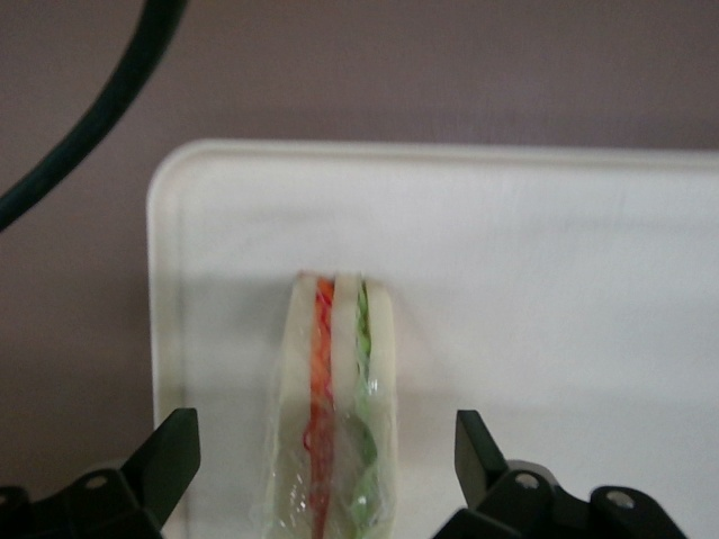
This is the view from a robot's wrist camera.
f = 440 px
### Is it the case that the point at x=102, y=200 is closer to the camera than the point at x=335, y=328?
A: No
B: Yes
A

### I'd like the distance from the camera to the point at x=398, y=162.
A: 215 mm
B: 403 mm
A

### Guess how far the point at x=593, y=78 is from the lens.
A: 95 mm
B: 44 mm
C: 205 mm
C

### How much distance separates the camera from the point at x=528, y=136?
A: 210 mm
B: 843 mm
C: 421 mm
A

